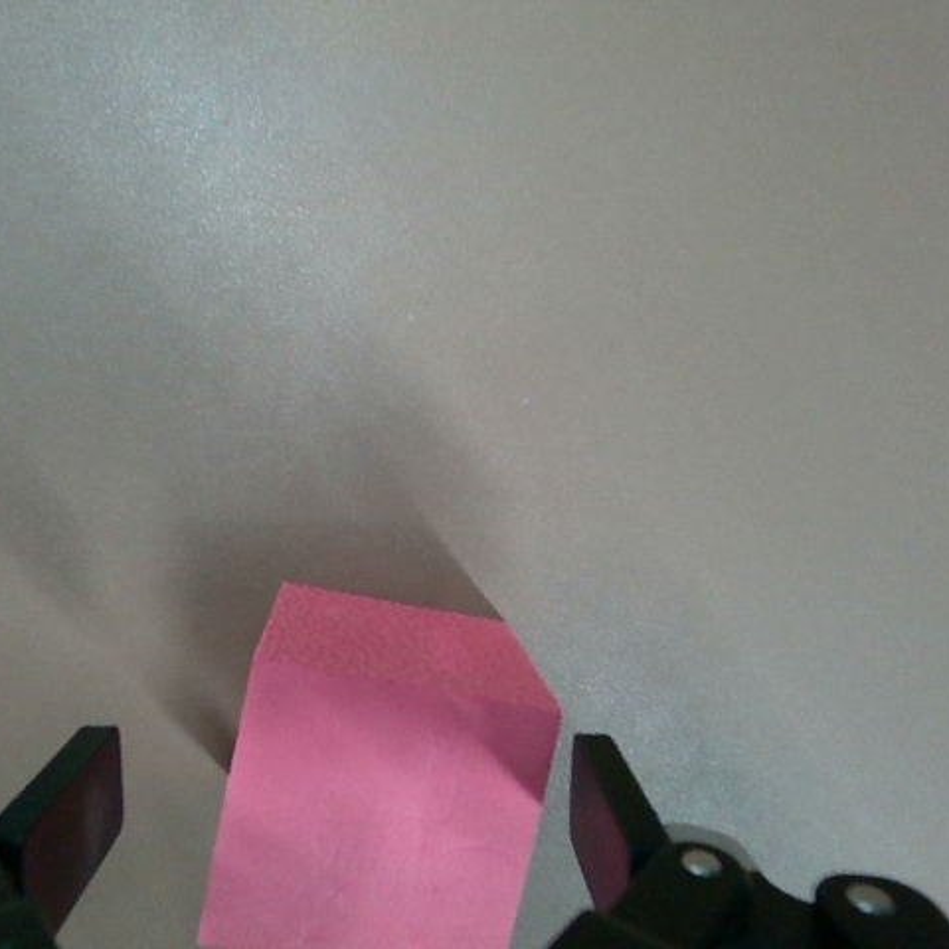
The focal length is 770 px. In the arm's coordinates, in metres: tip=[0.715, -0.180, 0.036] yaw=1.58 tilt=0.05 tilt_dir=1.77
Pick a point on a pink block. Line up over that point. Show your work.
Pink block: at (400, 726)
Going straight down, the gripper lands at: (347, 772)
Gap right in the picture ≈ 0.010 m
Gap up in the picture ≈ 0.018 m
Picture right, in the arm's axes = (cos(yaw), sin(yaw)) = (cos(1.58), sin(1.58)) = (-0.009, 1.000)
Picture up, in the arm's axes = (-sin(yaw), cos(yaw)) = (-1.000, -0.009)
Move = gap right × picture right + gap up × picture up = 0.010 × (-0.009, 1.000) + 0.018 × (-1.000, -0.009) = (-0.018, 0.010) m
Goal = tip + move = (0.715, -0.180) + (-0.018, 0.010) = (0.697, -0.170) m
Distance to move = √((-0.018)² + 0.010²) = 0.021 m
Already lined up (within 0.02 m)? 0.021 ≥ 0.02, so no
